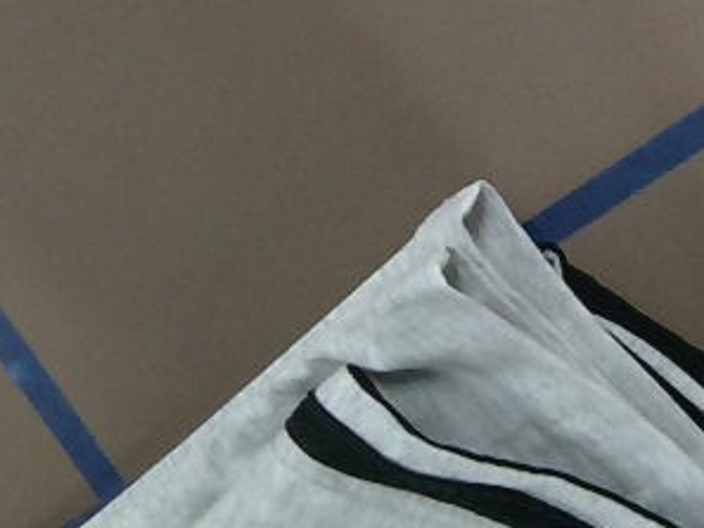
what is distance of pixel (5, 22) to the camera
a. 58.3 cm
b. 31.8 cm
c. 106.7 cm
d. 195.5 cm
b
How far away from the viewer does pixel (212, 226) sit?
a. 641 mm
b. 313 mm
b
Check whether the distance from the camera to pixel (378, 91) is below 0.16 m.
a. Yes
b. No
b
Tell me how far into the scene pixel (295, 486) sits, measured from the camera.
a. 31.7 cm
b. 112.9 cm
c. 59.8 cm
a
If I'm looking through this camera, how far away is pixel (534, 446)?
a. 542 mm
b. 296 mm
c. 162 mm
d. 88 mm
b
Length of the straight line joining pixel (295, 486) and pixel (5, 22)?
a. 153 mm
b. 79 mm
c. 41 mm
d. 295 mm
a
